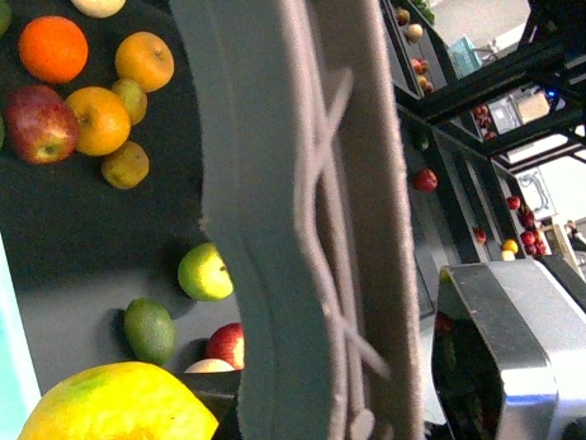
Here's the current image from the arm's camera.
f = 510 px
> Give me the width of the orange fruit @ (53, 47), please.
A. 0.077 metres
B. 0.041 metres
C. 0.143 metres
A
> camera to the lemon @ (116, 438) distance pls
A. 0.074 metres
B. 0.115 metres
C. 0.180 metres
B
